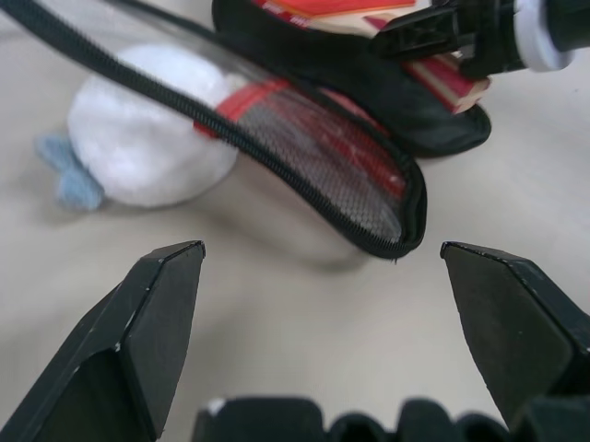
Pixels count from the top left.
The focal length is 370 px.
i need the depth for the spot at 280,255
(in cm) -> 19.8 centimeters from the camera.
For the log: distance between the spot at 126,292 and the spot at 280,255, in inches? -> Somewhere around 5.2 inches.
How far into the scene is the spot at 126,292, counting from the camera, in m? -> Roughly 0.068 meters.
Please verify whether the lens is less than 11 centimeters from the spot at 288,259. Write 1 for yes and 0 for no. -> 0
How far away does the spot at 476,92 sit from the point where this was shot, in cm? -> Its depth is about 21.5 centimeters.
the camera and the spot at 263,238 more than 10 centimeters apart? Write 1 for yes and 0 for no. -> 1
